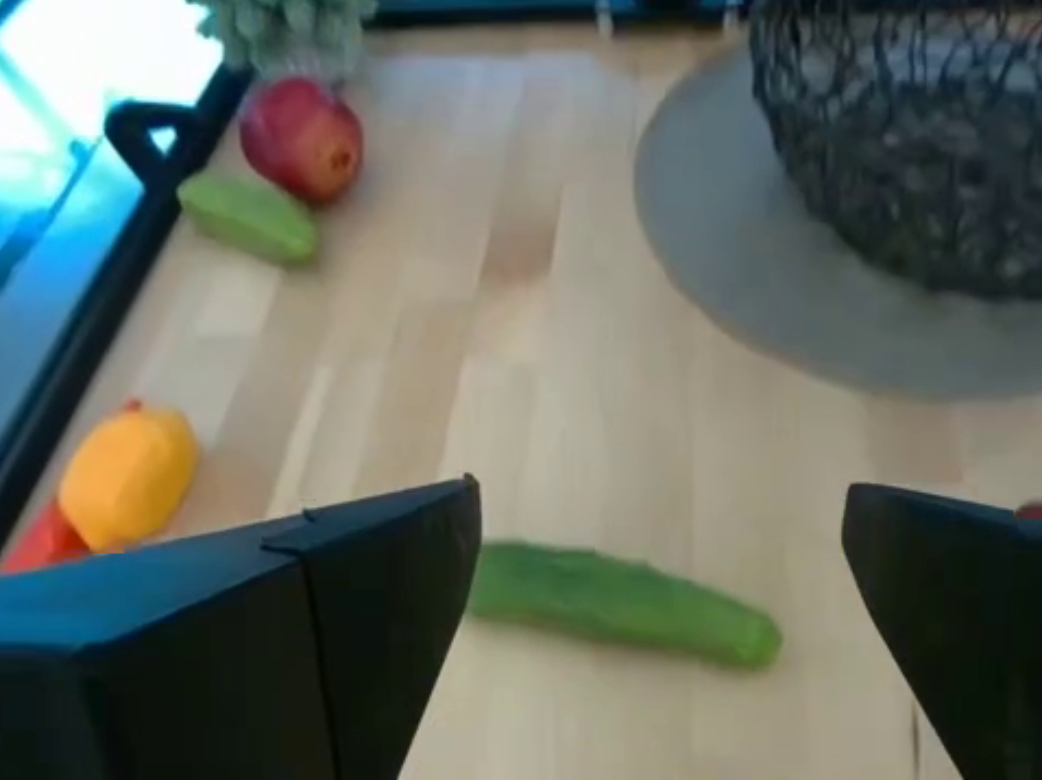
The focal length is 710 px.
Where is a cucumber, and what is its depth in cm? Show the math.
Location: (583, 593)
Edge pixels: (621, 642), (636, 563)
Apparent span = √((636 - 621)² + (642 - 563)²) = 80 px
Actual span ≈ 3.5 cm
Distance = focal length · actual span / apparent span = 710 · 3.5 / 80 = 31.1 cm
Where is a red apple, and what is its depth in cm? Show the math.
Location: (301, 129)
Edge pixels: (274, 183), (331, 93)
Apparent span = √((331 - 274)² + (183 - 93)²) = 107 px
Actual span ≈ 7.3 cm
Distance = focal length · actual span / apparent span = 710 · 7.3 / 107 = 48.4 cm
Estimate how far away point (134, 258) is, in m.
0.483
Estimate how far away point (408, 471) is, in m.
0.397
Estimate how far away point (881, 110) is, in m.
0.524
